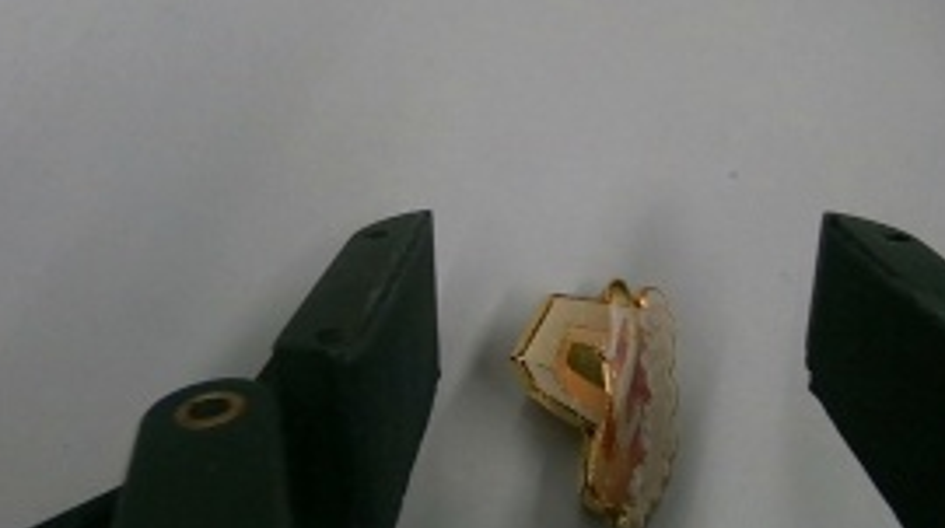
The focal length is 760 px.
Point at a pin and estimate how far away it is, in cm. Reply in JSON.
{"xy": [593, 351], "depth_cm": 11.5}
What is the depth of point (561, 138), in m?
0.14
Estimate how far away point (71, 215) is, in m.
0.12
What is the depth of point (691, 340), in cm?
13.2
